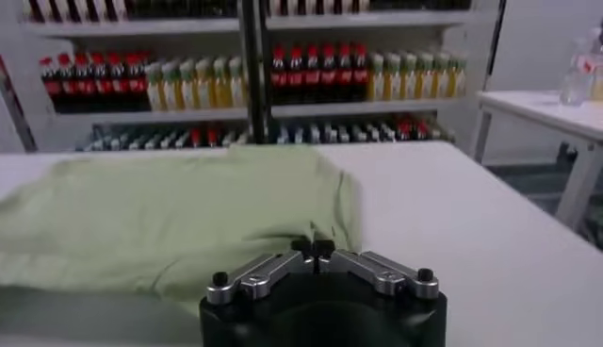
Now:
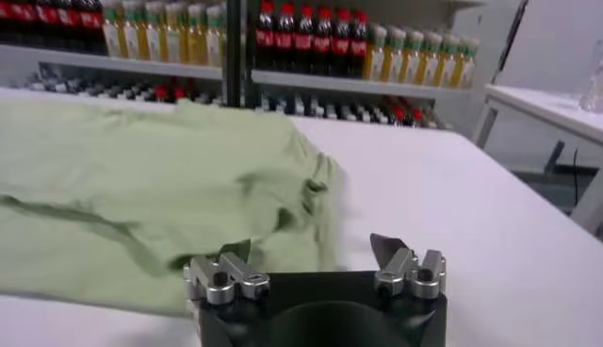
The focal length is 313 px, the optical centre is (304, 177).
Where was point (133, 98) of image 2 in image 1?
[173, 144]
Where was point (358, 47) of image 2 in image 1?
[360, 75]
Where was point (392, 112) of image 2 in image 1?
[398, 126]
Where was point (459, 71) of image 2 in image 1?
[452, 82]
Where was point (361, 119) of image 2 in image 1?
[371, 136]
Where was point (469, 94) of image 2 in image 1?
[465, 101]
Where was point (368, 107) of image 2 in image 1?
[376, 123]
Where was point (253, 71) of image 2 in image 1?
[272, 107]
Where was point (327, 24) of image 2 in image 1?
[331, 59]
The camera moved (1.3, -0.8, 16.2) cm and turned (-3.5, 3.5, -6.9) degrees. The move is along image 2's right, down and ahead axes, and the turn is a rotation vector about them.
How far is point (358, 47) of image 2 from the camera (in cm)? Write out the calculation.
Match in image 1: (360, 75)
Lens distortion: small
Corrected for the turn = (360, 75) rotated by (3.5, -3.5, 6.9) degrees = (355, 61)
Parallax in y = 61 - 47 = 14 px
Pixels from centre = 61 - 177 = -116 px
Depth = (focal length × move down - pixels from centre × move ahead) / parallax = (313 × (-0.8) - (-116) × 16.2) / 14 = (-250.4 - (-1879.2)) / 14 = 1628.8 / 14 = 116.3 cm
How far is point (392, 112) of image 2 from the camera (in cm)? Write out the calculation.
Match in image 1: (398, 126)
Lens distortion: small
Corrected for the turn = (398, 126) rotated by (3.5, -3.5, 6.9) degrees = (385, 118)
Parallax in x = 385 - 392 = -7 px, too small to triangulate
Depth by eye ≈ 133.7 cm
